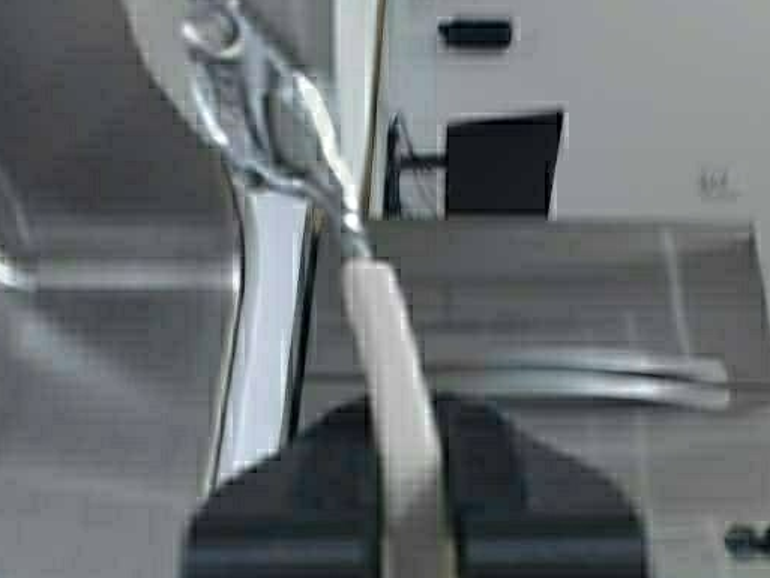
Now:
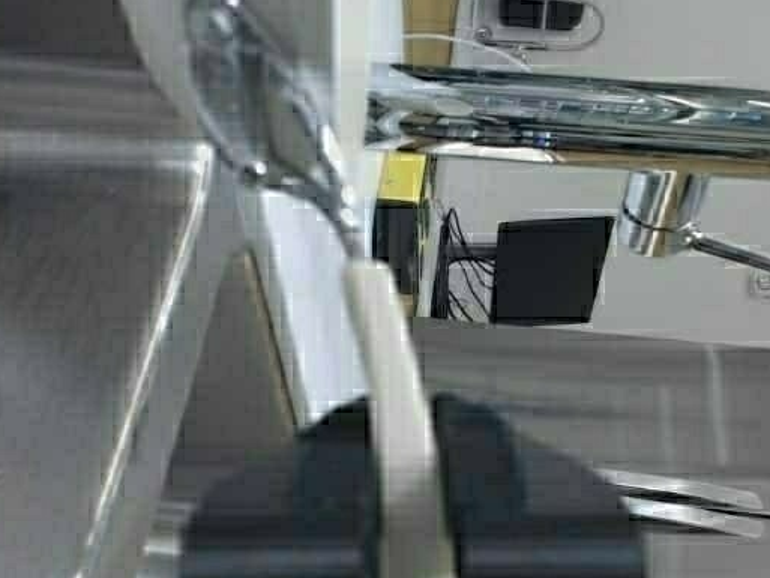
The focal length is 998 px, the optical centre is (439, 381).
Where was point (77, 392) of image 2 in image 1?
out of view
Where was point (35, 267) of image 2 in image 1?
out of view
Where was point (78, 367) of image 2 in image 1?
out of view
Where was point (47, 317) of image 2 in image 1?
out of view
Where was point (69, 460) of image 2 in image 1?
out of view
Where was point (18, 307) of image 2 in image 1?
out of view
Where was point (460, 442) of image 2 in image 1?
on the gripper
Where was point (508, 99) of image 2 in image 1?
out of view
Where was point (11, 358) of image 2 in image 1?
out of view
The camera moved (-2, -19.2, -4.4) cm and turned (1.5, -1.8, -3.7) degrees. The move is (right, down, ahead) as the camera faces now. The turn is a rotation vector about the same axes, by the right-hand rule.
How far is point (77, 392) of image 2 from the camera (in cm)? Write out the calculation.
In image 1: out of view, so can't triangulate
Estimated depth: about 36.6 cm
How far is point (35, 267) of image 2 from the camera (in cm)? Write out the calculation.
In image 1: out of view, so can't triangulate
Estimated depth: about 39.3 cm
